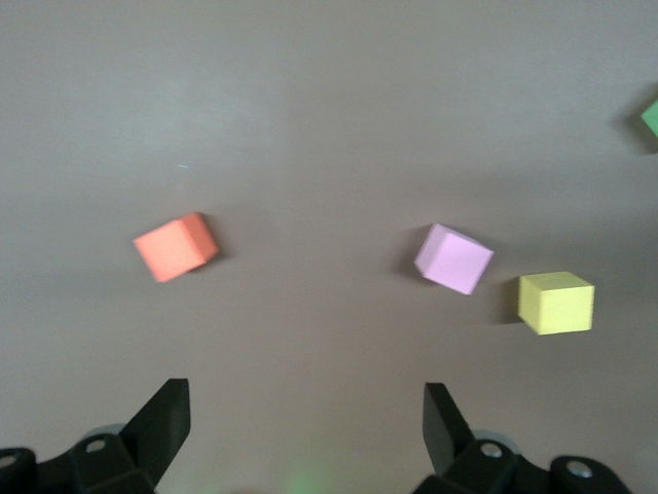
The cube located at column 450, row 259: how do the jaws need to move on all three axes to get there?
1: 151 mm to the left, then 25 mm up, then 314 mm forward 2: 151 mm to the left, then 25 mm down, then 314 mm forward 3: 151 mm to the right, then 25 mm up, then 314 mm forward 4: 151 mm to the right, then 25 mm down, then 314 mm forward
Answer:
3
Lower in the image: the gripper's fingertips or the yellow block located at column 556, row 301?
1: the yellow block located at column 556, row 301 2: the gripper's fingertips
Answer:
2
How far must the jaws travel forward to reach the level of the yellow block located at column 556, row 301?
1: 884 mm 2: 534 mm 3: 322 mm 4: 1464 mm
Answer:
3
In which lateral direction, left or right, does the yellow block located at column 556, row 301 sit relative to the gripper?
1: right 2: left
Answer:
1
